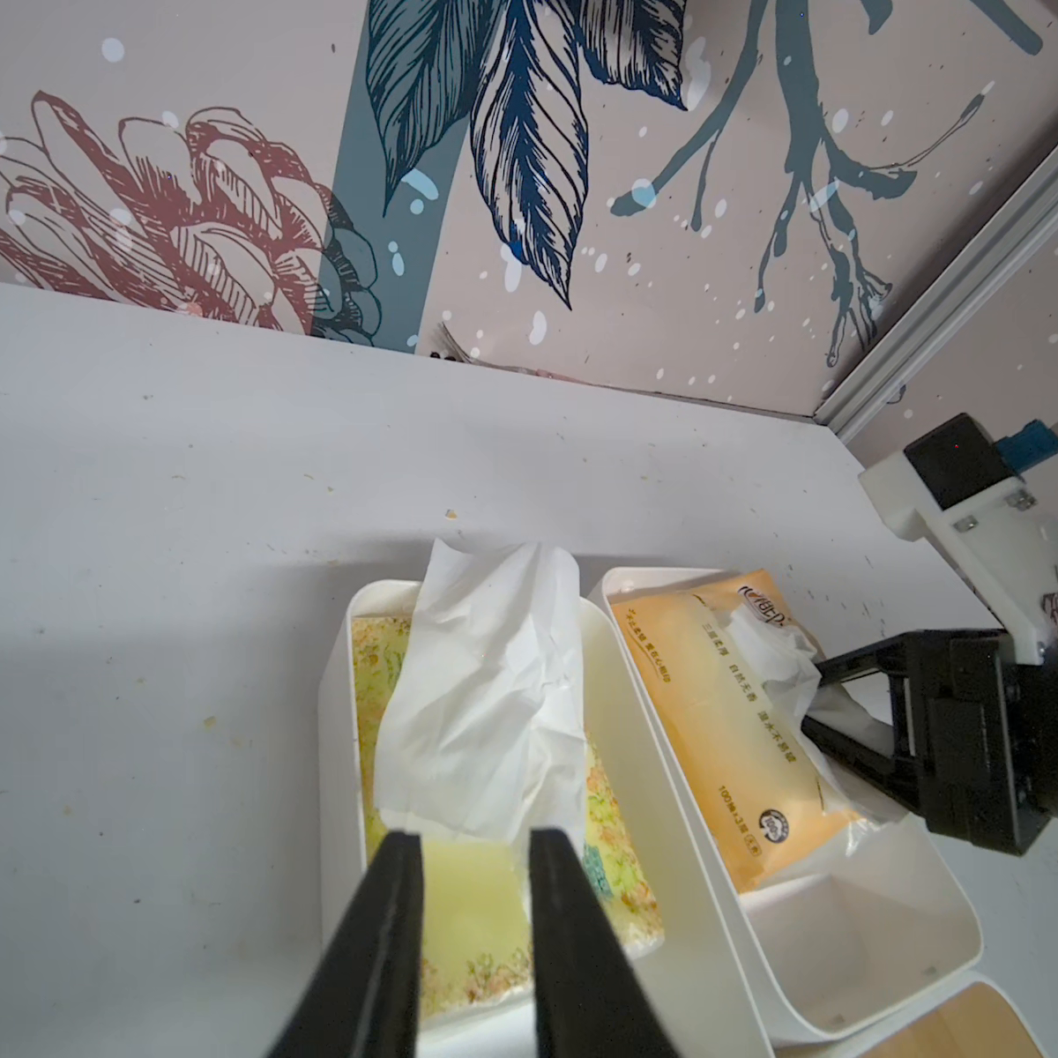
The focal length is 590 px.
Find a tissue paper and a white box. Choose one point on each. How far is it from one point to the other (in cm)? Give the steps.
Tissue paper: pixel (478, 740), depth ~ 20.2 cm
White box: pixel (854, 942), depth ~ 28.7 cm
Difference across the image ~ 21.9 cm
Depth difference = 28.7 - 20.2 = 8.5 cm
Distance = sqrt(difference across the image**2 + depth difference**2) = sqrt(21.9**2 + 8.5**2) = 23.5 cm
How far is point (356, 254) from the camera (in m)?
0.443
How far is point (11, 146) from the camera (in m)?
0.333
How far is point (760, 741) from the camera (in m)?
0.255
